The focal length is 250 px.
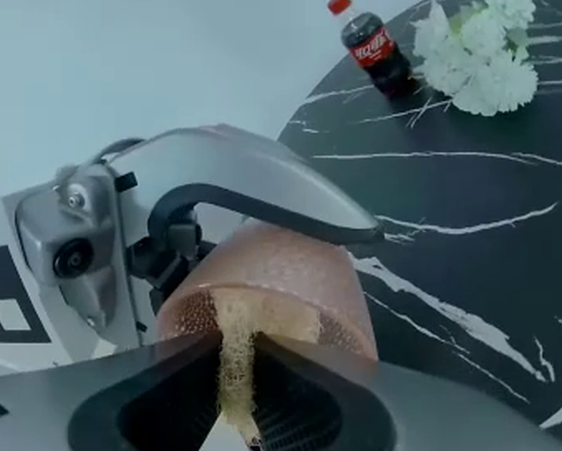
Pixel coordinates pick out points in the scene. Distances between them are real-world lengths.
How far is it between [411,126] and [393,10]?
1.761 feet

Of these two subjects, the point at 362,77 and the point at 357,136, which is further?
the point at 362,77

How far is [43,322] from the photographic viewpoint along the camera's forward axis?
78 mm

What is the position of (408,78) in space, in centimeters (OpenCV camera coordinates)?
(19.4, -21.0, 32.4)

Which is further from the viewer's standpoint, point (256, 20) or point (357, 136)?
point (256, 20)

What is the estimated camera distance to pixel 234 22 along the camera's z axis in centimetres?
52.7

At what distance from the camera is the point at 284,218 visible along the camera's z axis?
89 mm

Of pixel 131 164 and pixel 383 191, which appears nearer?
pixel 131 164

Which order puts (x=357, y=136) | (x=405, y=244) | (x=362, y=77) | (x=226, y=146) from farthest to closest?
1. (x=362, y=77)
2. (x=357, y=136)
3. (x=405, y=244)
4. (x=226, y=146)

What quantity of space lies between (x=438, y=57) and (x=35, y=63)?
3.137 ft

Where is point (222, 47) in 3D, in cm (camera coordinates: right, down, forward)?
(-13.7, -46.4, 54.9)

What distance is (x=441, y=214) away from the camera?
0.231 meters

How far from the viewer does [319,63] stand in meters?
0.606

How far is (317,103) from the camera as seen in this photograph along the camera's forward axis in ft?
1.626

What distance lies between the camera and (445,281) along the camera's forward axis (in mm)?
204

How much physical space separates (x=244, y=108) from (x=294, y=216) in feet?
2.070

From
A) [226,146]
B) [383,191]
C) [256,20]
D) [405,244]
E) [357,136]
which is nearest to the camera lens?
[226,146]

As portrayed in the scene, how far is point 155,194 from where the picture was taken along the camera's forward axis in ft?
0.293

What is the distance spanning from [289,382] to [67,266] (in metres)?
0.093

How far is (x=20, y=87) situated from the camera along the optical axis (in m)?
0.450

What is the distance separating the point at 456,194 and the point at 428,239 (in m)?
0.053

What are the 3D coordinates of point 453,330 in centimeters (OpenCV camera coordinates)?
(14.1, 8.4, 18.1)

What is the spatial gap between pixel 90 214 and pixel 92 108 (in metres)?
0.723
